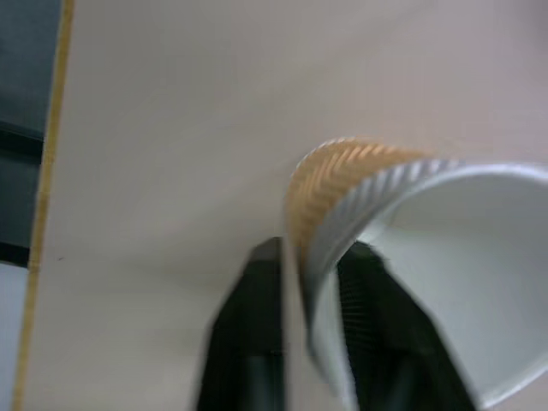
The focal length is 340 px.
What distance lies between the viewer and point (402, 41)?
137mm

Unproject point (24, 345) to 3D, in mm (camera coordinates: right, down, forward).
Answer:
(-130, 74, 176)

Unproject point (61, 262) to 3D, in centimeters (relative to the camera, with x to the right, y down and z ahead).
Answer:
(-9.9, 2.7, 15.9)

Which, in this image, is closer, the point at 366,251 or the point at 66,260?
the point at 366,251

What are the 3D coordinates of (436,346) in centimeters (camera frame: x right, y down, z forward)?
(3.1, 2.6, 6.3)

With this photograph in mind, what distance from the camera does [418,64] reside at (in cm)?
14.1

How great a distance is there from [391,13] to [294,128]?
0.194 feet

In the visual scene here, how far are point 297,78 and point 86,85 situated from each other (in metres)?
0.084

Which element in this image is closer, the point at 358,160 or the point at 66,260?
the point at 358,160

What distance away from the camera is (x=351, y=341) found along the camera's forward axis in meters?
0.072

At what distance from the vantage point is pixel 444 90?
5.78 inches

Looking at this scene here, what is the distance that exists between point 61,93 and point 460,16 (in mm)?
163

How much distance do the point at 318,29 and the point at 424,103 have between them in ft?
0.187

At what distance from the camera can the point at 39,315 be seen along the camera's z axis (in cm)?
16.9

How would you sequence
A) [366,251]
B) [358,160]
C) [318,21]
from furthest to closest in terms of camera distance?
[318,21], [358,160], [366,251]

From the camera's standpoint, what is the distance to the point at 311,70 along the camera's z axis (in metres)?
0.138

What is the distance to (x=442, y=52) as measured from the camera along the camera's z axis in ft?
0.461

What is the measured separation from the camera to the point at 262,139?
0.147 m

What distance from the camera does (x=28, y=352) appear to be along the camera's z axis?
177 millimetres

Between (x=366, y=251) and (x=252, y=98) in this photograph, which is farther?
(x=252, y=98)

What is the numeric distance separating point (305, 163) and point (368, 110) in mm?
36

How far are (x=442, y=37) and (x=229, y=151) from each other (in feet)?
0.331

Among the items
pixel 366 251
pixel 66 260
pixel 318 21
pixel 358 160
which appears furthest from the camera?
pixel 66 260
